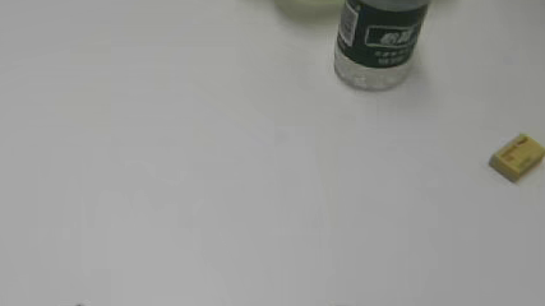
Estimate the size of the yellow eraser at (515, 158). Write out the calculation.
True span ≈ 3.3 cm
Edge pixels: (499, 172), (536, 143)
Span in pixels = √((536 − 499)² + (172 − 143)²) = 47 px
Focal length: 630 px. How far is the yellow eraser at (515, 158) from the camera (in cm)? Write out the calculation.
Depth = focal length × true span ÷ span in pixels = 630 × 3.3 ÷ 47 = 44.2 cm
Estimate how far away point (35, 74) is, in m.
0.520
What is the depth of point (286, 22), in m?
0.545
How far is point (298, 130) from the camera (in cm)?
47.2
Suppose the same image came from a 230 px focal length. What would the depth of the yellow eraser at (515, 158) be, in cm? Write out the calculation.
Depth = focal length × true span ÷ span in pixels = 230 × 3.3 ÷ 47 = 16.1 cm
